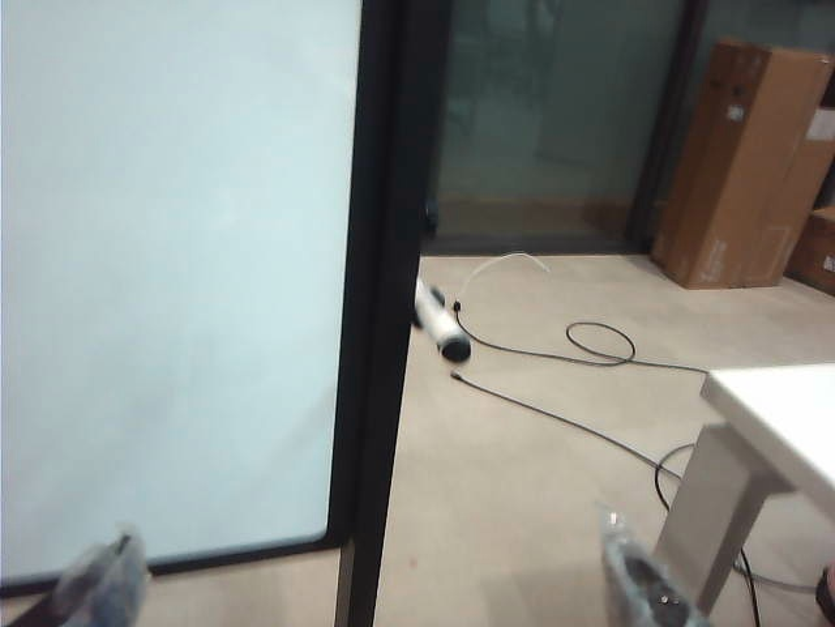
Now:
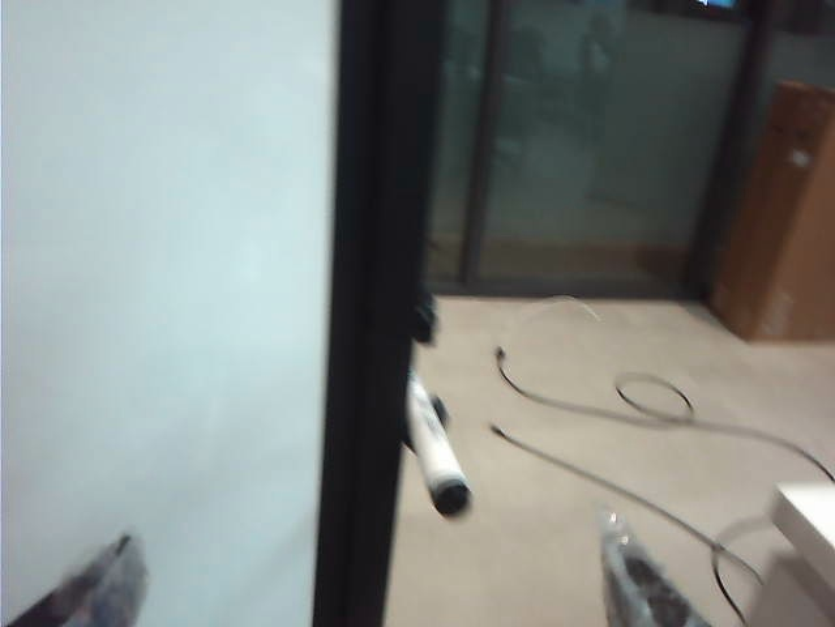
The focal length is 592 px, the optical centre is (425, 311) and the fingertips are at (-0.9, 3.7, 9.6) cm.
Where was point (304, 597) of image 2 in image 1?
[323, 466]
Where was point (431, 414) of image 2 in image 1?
[433, 299]
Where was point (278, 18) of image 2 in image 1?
out of view
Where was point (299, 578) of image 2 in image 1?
[319, 448]
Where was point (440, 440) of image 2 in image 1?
[442, 314]
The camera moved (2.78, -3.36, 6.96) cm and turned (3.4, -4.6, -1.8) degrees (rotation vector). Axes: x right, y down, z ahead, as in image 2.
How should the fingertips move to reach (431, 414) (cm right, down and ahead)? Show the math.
Same point in image 1: (433, 299)
Lens distortion: small
Without the rotation = (433, 299) rotated by (-3.4, 4.6, 1.8) degrees = (481, 335)
Disparity in y = 335 - 414 = -79 px
Pixels from centre = 335 - 311 = 24 px
Depth = (focal length * move down - pixels from centre * move ahead) / disparity = (592 * (-3.36) - 24 * 6.96) / (-79) = (-1989.12 - 167.04) / (-79) = -2156.16 / (-79) = 27.3 cm
Right of the camera = (x - centre x) * depth / focal length = (431 - 425) * 27.3 / 592 = 0.3 cm
Down from the camera = (y - centre y) * depth / focal length = (414 - 311) * 27.3 / 592 = 4.7 cm
From the fingertips = (right, down, depth) - fingertips = (0.3, 4.7, 27.3) - (-0.9, 3.7, 9.6) = (1.2, 1.0, 17.7) cm
Between the fingers? no
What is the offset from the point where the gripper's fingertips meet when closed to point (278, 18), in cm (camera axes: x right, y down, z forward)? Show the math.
Same point in image 1: out of view, so can't triangulate
Estimated depth ~ 19.8 cm
Right of the camera = (x - centre x) * depth / focal length = (278 - 425) * 19.8 / 592 = -4.9 cm
Down from the camera = (y - centre y) * depth / focal length = (18 - 311) * 19.8 / 592 = -9.8 cm
From the fingertips = (right, down, depth) - fingertips = (-4.9, -9.8, 19.8) - (-0.9, 3.7, 9.6) = (-4.0, -13.5, 10.2) cm
Between the fingers? no
